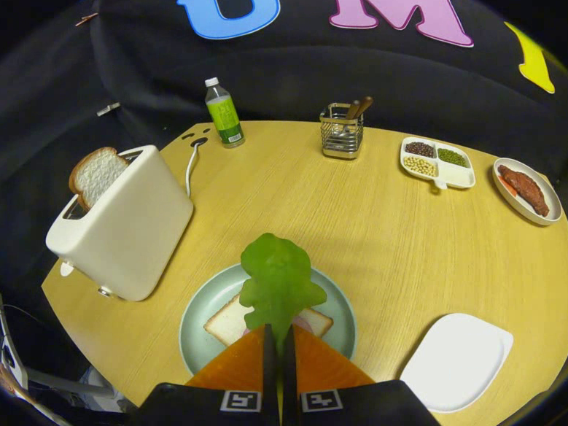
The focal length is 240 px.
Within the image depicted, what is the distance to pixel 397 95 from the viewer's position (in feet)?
1.63

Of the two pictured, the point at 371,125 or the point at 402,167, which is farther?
the point at 371,125

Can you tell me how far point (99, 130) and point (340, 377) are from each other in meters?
1.11

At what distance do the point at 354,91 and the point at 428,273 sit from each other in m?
0.54

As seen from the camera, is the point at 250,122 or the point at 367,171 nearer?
the point at 367,171

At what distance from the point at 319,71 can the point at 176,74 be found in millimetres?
504

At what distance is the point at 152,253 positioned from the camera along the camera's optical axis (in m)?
0.31

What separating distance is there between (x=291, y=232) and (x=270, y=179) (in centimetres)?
15.6

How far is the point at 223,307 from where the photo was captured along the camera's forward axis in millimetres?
246

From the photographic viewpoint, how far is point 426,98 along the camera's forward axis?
464 millimetres

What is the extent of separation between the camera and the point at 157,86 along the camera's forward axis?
0.70 m

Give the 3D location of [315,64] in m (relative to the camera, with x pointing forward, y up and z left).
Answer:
(0.515, 0.455, -0.083)

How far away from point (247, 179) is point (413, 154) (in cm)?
35.3

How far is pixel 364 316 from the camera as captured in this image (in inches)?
9.56

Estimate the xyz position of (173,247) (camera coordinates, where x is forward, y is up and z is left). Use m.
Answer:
(0.349, -0.061, 0.177)

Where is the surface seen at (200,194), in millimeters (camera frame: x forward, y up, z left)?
(465, 45, 168)

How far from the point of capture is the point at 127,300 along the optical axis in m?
0.30

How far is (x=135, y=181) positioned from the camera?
275 millimetres

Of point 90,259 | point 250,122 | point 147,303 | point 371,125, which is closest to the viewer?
point 90,259

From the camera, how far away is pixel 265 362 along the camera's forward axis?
0.09m

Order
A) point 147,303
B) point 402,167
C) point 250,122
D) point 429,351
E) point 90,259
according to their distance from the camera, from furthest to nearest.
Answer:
point 250,122 → point 402,167 → point 147,303 → point 90,259 → point 429,351

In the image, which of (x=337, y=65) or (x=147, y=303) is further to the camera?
(x=337, y=65)

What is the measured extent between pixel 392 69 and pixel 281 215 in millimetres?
504
